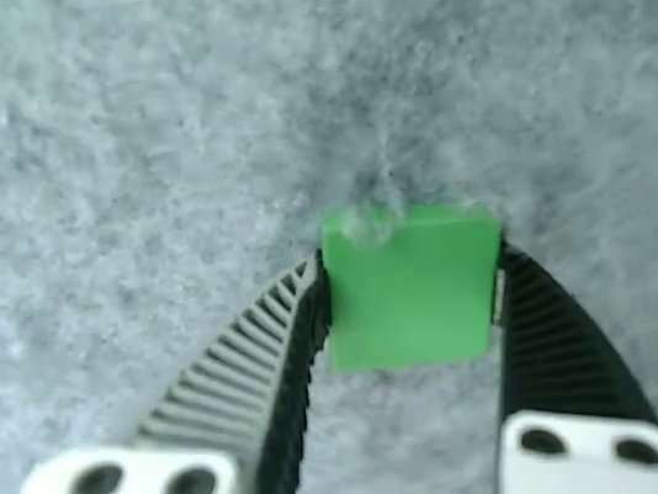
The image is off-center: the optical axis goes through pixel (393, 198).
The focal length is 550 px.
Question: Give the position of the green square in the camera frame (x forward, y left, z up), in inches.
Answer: (4.6, -0.2, -0.8)

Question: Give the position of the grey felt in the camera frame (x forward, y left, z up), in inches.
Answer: (4.0, 1.2, 0.9)

